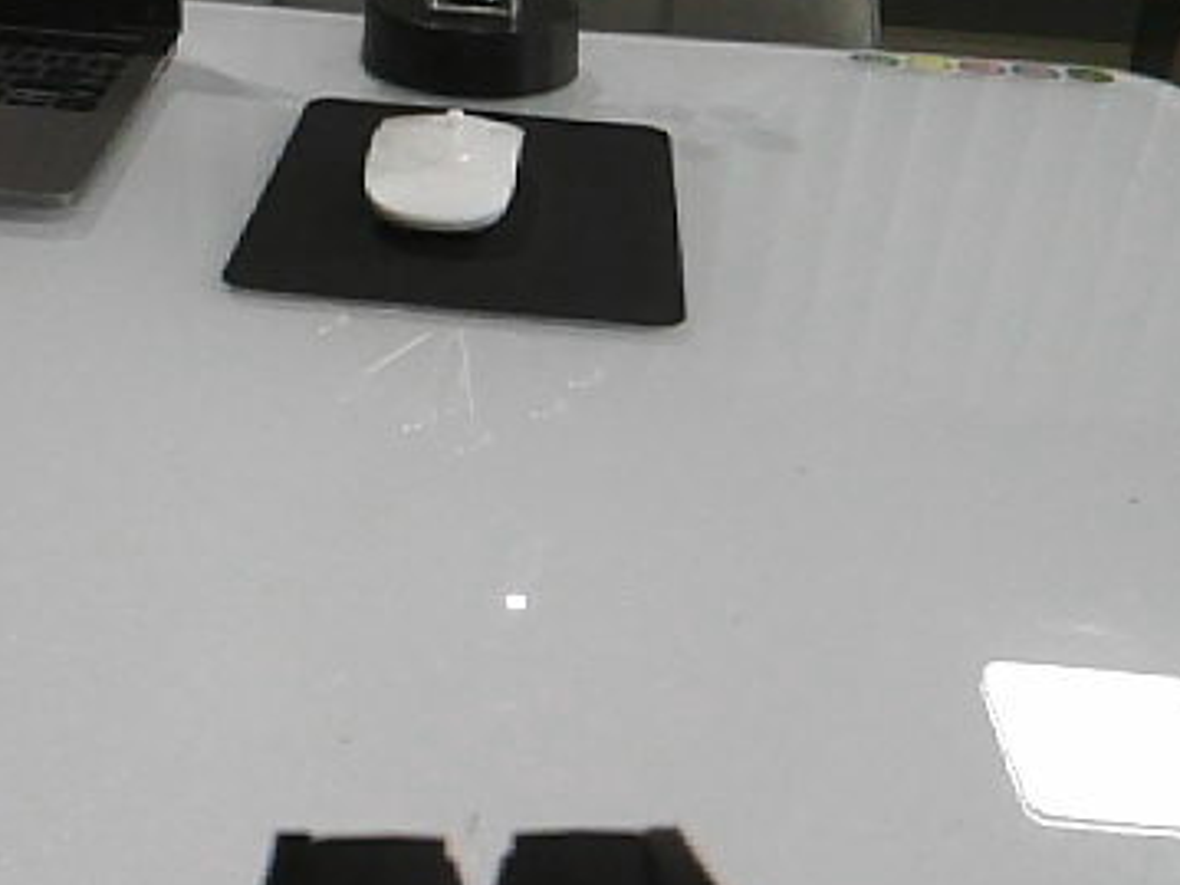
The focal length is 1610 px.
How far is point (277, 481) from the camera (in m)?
0.46
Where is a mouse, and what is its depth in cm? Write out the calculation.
Position in the image: (438, 176)
Endpoints: (366, 171), (517, 171)
Size in pixels = 517 - 366 = 151 px
Real size: about 5.7 cm
Distance from the camera = focal length * real size / size in pixels = 1610 * 5.7 / 151 = 60.8 cm
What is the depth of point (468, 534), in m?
0.44
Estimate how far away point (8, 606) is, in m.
0.40
